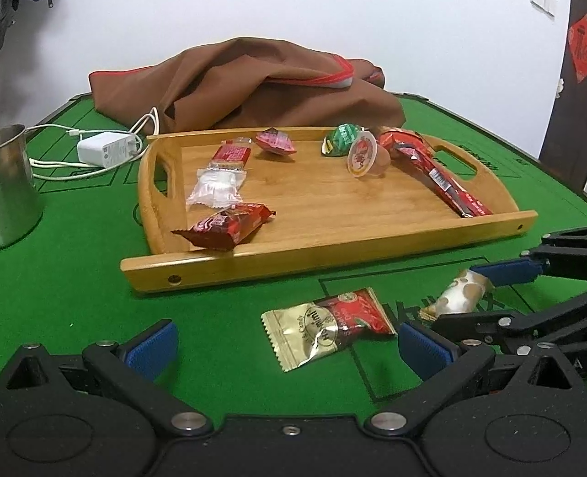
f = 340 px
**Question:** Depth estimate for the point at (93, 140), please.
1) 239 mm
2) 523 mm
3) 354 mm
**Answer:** 3

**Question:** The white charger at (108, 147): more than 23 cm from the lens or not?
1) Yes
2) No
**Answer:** 1

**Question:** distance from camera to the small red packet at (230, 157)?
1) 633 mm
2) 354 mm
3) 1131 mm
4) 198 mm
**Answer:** 2

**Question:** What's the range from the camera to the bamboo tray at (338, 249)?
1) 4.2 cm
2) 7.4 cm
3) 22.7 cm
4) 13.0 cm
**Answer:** 3

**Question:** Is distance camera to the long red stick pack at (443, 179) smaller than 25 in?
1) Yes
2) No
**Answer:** 1

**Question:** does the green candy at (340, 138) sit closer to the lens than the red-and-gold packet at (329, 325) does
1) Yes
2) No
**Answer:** 2

